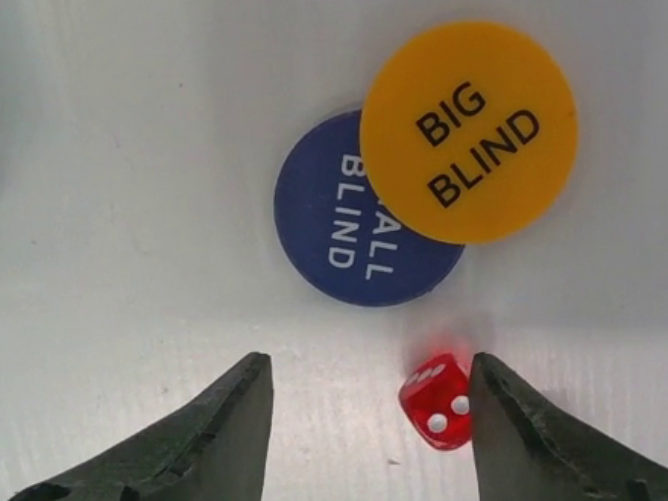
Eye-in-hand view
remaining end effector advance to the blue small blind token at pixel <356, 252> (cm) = 3
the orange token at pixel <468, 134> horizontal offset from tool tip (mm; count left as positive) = -22
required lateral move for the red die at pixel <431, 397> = right
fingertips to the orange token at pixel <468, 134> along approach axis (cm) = 4
